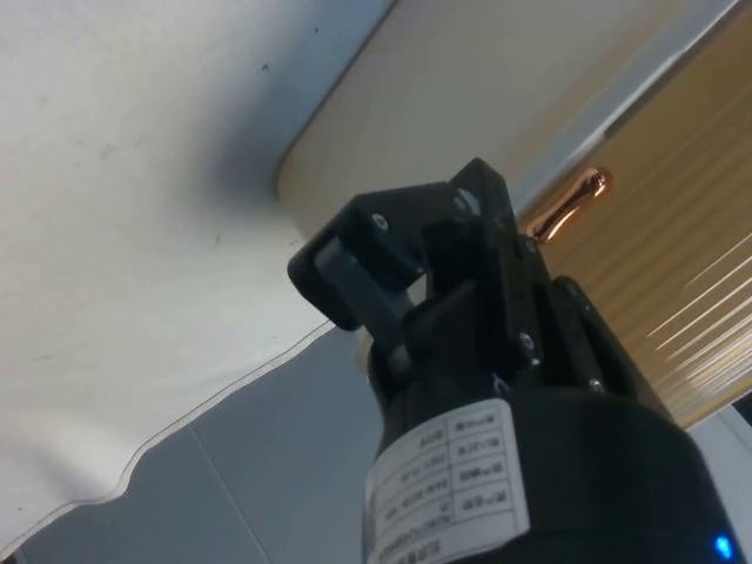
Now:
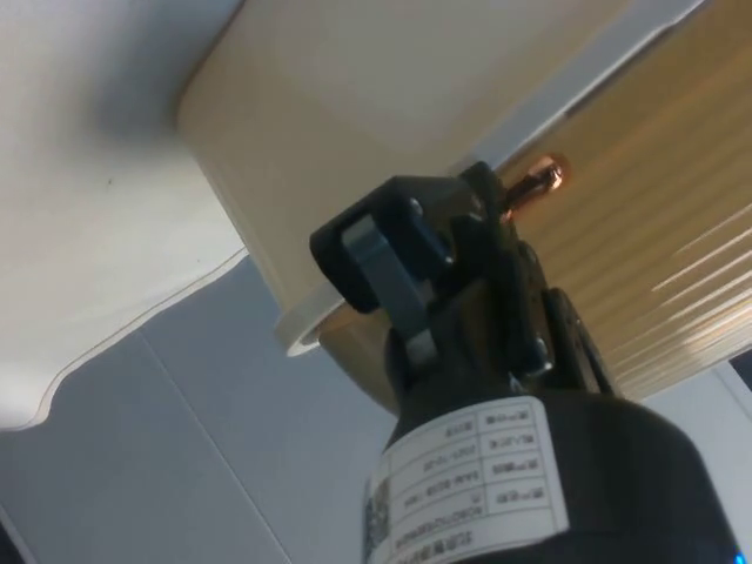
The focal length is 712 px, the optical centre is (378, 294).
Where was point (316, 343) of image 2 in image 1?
hidden
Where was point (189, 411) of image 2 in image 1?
[244, 527]
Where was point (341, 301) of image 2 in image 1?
hidden
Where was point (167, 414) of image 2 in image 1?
[222, 530]
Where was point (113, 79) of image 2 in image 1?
[234, 141]
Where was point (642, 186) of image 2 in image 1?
[672, 190]
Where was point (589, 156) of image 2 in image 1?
[626, 168]
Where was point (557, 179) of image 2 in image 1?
[601, 186]
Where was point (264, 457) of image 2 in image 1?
out of view
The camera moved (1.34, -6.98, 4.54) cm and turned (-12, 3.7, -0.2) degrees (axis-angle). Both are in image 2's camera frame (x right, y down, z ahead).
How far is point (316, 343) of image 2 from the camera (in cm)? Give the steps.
In image 1: hidden, so can't triangulate
Depth: about 37.7 cm
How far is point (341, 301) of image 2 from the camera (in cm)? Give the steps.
In image 1: hidden, so can't triangulate
Depth: about 31.2 cm
